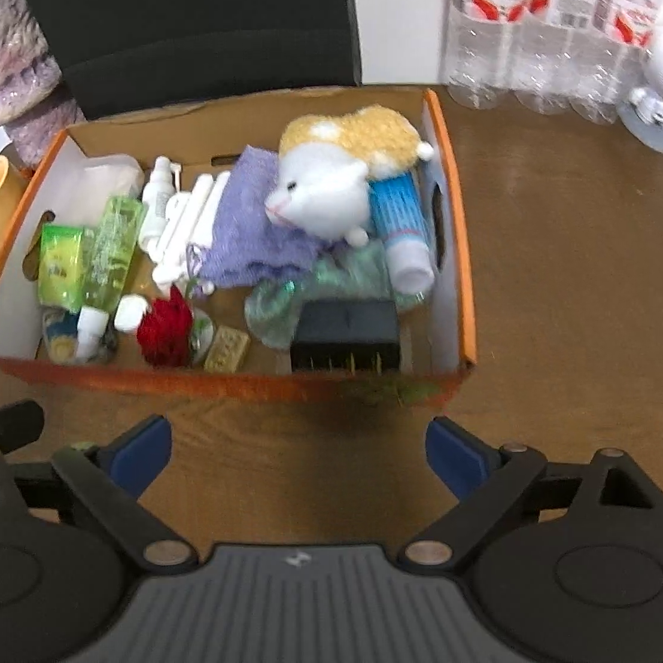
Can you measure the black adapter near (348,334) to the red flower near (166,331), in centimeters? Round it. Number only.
11
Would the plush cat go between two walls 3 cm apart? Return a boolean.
false
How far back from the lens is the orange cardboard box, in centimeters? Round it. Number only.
24
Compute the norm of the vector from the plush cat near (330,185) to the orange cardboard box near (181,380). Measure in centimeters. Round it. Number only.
14
